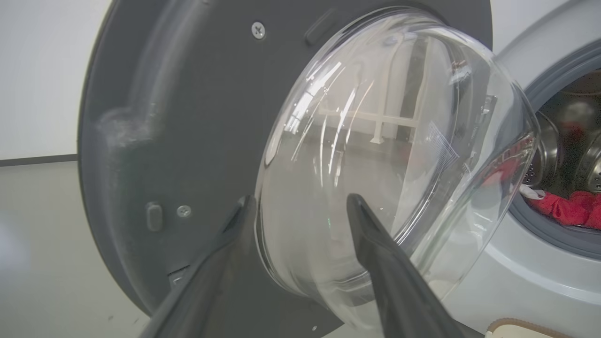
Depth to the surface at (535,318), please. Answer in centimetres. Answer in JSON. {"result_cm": 42.9}
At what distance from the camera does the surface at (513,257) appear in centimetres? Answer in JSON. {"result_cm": 42.1}
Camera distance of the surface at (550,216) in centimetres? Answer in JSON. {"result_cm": 39.5}
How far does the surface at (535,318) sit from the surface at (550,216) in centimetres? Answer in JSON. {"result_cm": 21.3}
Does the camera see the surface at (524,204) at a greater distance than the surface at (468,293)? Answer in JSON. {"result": false}
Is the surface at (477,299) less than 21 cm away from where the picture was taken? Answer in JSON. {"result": false}
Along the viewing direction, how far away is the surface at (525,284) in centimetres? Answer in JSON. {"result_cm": 41.9}
